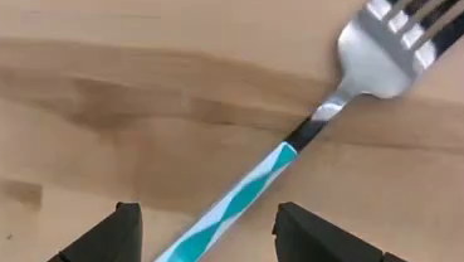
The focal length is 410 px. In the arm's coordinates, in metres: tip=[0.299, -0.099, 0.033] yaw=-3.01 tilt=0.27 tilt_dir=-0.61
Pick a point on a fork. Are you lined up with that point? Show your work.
Fork: at (244, 202)
Going straight down, the gripper lands at: (229, 191)
Gap right in the image ≈ 0.006 m
Gap up in the image ≈ -0.003 m
Image right, in the arm's axes = (cos(yaw), sin(yaw)) = (cos(-3.01), sin(-3.01)) = (-0.991, -0.131)
Image up, in the arm's axes = (-sin(yaw), cos(yaw)) = (0.131, -0.991)
Move = gap right × image right + gap up × image up = 0.006 × (-0.991, -0.131) + (-0.003) × (0.131, -0.991) = (-0.006, 0.002) m
New position = tip + move = (0.299, -0.099) + (-0.006, 0.002) = (0.293, -0.097) m
Distance to move = √((-0.006)² + 0.002²) = 0.006 m
Lined up (within 0.02 m)? 0.006 < 0.02, so yes
